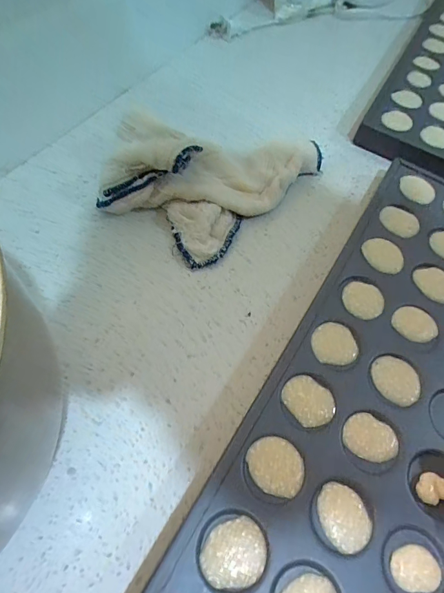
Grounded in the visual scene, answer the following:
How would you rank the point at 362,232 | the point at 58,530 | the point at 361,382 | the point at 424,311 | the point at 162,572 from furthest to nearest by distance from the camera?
the point at 362,232
the point at 424,311
the point at 361,382
the point at 58,530
the point at 162,572

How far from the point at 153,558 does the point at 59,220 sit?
25.0cm

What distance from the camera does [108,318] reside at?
0.266 metres

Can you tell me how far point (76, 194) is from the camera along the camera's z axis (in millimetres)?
320

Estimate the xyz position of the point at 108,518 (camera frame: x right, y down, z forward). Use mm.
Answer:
(-64, 125, 207)

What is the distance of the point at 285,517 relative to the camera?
197 mm

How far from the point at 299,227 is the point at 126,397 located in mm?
202

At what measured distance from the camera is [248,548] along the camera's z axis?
7.40 inches

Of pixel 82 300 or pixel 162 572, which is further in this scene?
pixel 82 300

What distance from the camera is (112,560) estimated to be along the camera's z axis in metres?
0.198

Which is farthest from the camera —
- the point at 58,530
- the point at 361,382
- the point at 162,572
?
the point at 361,382

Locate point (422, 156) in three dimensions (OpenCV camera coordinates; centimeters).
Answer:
(19.0, -13.3, 34.9)

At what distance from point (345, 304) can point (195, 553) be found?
0.587ft

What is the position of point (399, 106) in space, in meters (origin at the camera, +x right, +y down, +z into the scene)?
(0.184, -0.196, 0.381)

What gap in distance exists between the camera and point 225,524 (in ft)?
0.631

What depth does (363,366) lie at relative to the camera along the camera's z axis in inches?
9.54

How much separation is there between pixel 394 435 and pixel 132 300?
0.196 metres

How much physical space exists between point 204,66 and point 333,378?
0.399 metres

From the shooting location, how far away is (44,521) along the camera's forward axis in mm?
203

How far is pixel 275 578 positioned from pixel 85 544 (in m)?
0.103

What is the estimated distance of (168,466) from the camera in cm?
22.4

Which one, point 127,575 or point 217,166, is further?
point 217,166

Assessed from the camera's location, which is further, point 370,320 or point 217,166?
point 217,166
